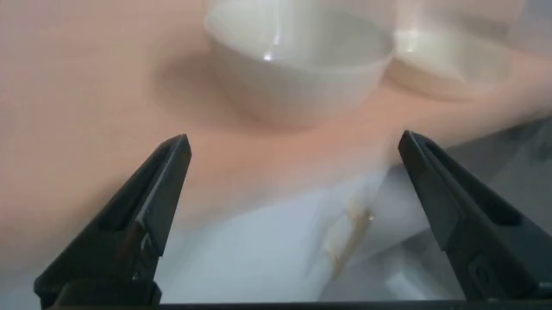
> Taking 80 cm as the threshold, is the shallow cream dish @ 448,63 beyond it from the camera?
Nope
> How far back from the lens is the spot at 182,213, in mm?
About 184 mm from the camera.
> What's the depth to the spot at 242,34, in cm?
The spot at 242,34 sits about 25.7 cm away.
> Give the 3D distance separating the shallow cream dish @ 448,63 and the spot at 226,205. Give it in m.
Approximately 0.358 m.
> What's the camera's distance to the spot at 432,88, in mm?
Somewhere near 305 mm.
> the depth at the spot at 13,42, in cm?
It's 29.7 cm away.
